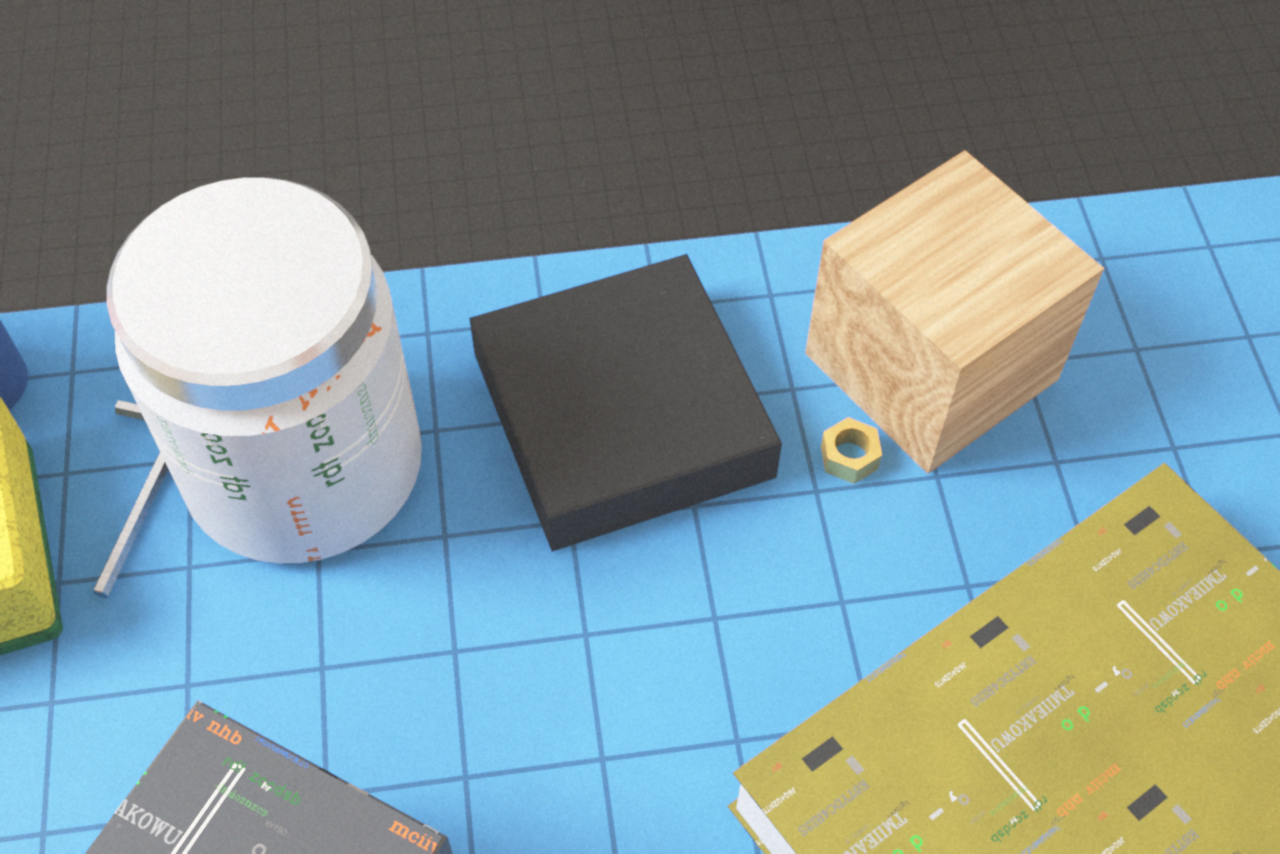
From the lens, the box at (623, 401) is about 17.9 in away.
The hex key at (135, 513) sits 17.9 in from the camera.
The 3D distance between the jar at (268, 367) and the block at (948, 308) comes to 7.2 in.
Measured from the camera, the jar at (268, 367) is 14.7 in away.
